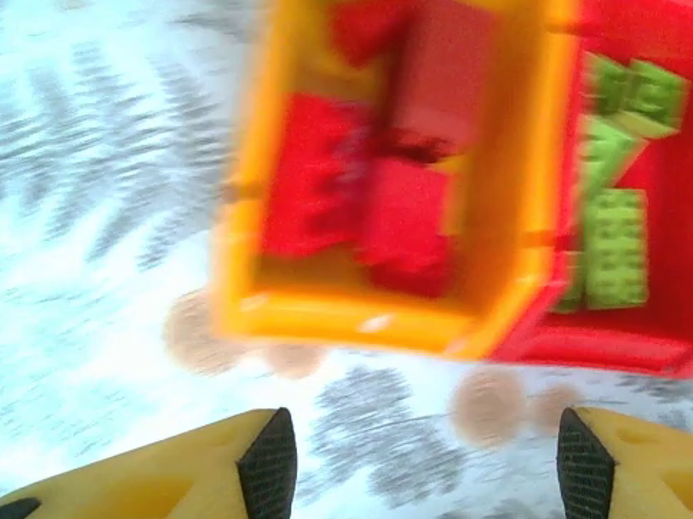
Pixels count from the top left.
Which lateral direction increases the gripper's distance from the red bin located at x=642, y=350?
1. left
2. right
1
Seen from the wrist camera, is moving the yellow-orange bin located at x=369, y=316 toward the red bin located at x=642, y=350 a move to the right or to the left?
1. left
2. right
2
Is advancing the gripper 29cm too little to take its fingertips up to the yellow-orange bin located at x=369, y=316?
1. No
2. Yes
1
